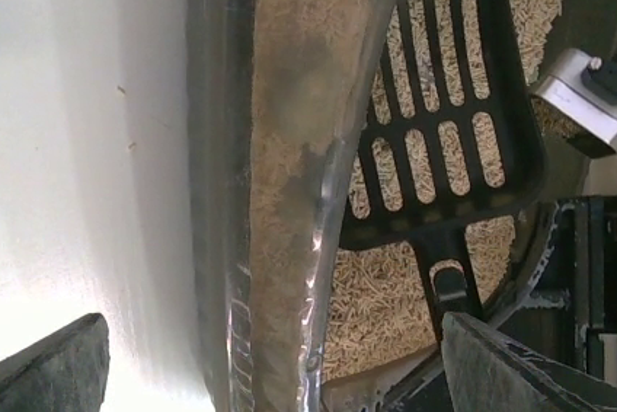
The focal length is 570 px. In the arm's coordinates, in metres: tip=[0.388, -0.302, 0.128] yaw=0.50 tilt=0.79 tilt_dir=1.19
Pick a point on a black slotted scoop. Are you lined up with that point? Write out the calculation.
Black slotted scoop: at (457, 134)
Going straight down, the gripper lands at: (109, 217)
Offset right in the picture ≈ 0.129 m
Offset up in the picture ≈ 0.028 m
Picture right, in the arm's axes = (cos(yaw), sin(yaw)) = (cos(0.50), sin(0.50)) = (0.878, 0.479)
Picture up, in the arm's axes = (-sin(yaw), cos(yaw)) = (-0.479, 0.878)
Move = offset right * picture right + offset up * picture up = 0.129 * (0.878, 0.479) + 0.028 * (-0.479, 0.878) = (0.100, 0.086) m
Target = tip + move = (0.388, -0.302) + (0.100, 0.086) = (0.488, -0.216) m
Length of the move = sqrt(0.100^2 + 0.086^2) = 0.132 m
Lined up (within 0.02 m)? 0.132 >= 0.02, so no
